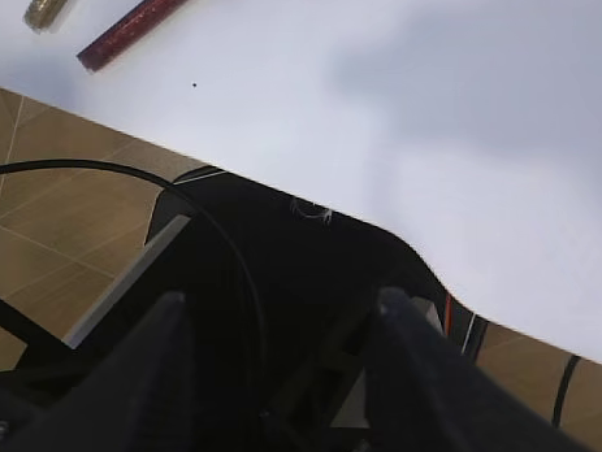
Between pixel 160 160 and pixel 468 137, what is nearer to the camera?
pixel 468 137

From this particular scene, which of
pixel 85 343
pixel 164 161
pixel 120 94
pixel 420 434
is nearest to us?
pixel 420 434

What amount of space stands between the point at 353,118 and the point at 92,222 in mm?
1055

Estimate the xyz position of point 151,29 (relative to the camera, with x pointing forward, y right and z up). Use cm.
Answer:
(35.3, -8.5, 11.1)

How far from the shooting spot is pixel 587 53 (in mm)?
292

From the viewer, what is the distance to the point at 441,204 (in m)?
0.320

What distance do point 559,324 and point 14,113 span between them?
1.254 m

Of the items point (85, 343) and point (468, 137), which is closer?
point (468, 137)

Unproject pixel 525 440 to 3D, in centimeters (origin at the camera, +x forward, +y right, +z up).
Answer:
(7.5, 2.5, -2.4)

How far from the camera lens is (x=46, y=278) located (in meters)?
1.335

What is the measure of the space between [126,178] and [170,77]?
929 mm

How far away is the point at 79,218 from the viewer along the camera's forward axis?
128.9cm

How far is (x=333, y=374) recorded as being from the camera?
2.335 feet

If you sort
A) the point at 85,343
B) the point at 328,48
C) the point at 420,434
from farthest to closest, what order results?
the point at 85,343 > the point at 328,48 > the point at 420,434

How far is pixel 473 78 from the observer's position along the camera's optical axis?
0.307m

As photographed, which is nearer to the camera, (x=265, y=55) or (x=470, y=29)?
(x=470, y=29)

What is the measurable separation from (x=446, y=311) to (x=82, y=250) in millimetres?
749

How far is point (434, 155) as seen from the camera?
0.317 m

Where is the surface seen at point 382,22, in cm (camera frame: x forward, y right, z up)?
(31.6, 4.1, 10.2)

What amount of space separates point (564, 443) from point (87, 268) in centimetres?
131.0

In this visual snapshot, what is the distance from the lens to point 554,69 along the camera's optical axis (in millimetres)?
297

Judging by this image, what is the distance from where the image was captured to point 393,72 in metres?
0.318
